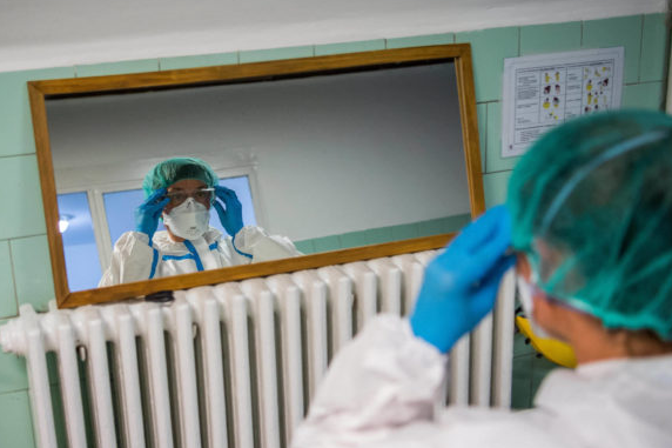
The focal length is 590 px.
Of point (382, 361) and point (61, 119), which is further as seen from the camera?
point (61, 119)

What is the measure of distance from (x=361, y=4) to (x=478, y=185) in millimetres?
531

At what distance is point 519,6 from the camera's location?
5.03 ft

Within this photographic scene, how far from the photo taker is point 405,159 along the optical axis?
1490 mm

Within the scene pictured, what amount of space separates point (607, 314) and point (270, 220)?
84 centimetres

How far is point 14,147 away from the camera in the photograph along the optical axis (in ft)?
4.06

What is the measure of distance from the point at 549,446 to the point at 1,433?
1.26m

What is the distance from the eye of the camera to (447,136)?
4.94 feet

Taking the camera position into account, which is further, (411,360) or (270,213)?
(270,213)

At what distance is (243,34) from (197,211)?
0.42 meters

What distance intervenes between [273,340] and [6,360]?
0.61 m

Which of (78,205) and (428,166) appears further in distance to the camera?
(428,166)

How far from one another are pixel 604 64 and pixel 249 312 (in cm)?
116

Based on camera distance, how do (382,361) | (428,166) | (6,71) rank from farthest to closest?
(428,166) → (6,71) → (382,361)

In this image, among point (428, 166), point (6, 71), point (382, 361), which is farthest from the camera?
point (428, 166)

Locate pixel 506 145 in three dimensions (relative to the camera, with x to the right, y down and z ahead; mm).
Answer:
(455, -210, 1586)

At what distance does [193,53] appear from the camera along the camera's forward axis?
1.32 meters

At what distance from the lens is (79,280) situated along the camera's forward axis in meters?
1.24

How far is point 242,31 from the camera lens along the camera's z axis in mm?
1341

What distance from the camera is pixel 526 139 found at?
1598 mm

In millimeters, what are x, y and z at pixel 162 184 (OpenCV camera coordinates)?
(-386, -89, 1294)

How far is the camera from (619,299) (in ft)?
2.18

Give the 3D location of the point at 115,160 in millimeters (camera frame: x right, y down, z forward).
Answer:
(-479, -138, 1264)
